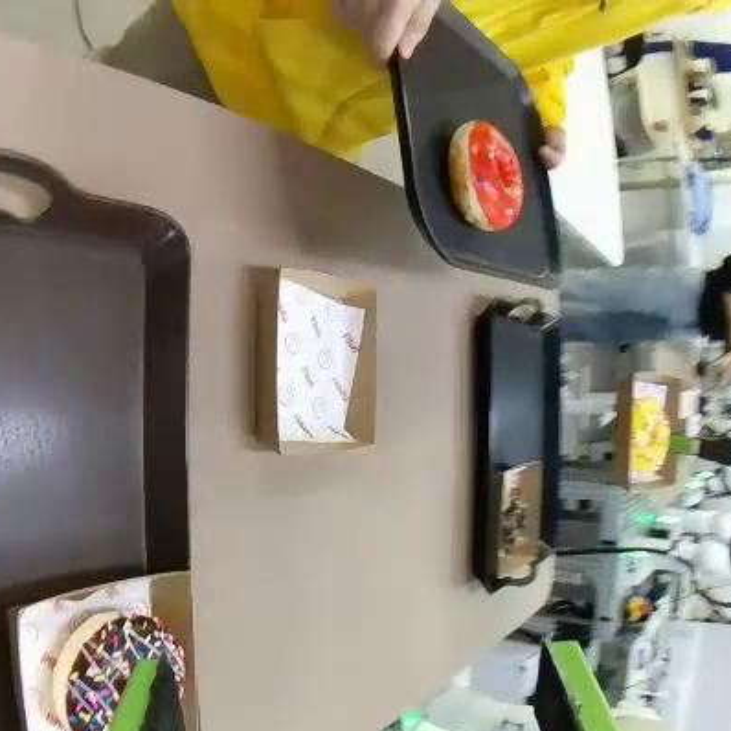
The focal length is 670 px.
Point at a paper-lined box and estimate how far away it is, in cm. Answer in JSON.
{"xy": [318, 320], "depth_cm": 56.9}
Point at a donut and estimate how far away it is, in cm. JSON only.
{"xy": [482, 160], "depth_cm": 50.2}
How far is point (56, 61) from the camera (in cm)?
33.8
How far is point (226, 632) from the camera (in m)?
0.50
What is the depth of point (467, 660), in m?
0.87
